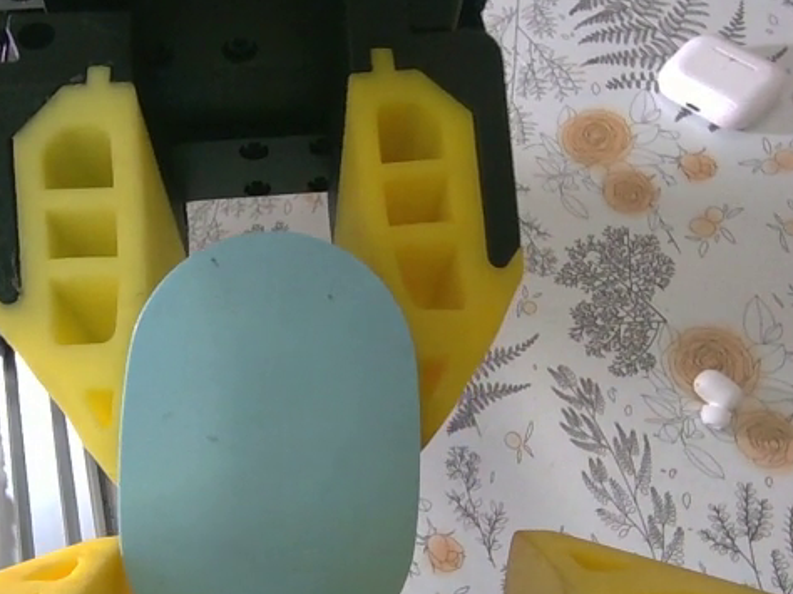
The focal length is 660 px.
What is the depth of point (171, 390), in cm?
8.6
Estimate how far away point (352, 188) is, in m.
0.109
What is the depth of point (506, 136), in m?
0.105
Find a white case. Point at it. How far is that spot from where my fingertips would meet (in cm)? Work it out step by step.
Where the fingertips would meet: at (326, 566), depth ≈ 9.3 cm
White case: at (711, 76), depth ≈ 36.0 cm
Ahead = object depth − fingertip depth = 36.0 − 9.3 = 26.7 cm
Right of the fingertips ≈ 21.8 cm
Down from the fingertips ≈ -17.0 cm
Distance = √(ahead² + right² + down²) = √(26.7² + 21.8² + (-17.0)²) = 38.4 cm
